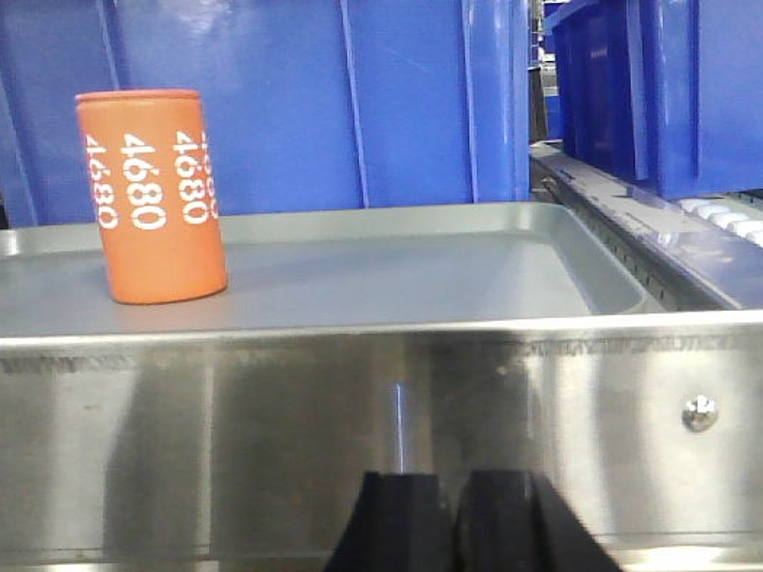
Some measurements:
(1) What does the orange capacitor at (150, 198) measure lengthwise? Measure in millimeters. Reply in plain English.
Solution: End to end, the orange capacitor at (150, 198) spans about 82 millimeters.
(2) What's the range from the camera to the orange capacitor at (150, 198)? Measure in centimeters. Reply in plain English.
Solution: The orange capacitor at (150, 198) sits 28 centimeters from the camera.
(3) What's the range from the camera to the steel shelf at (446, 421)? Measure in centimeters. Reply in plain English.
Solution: Measured from the camera, the steel shelf at (446, 421) is 20 centimeters away.
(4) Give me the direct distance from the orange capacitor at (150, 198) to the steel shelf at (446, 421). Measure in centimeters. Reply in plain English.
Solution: Measured point to point, the orange capacitor at (150, 198) and the steel shelf at (446, 421) are 16 centimeters apart.
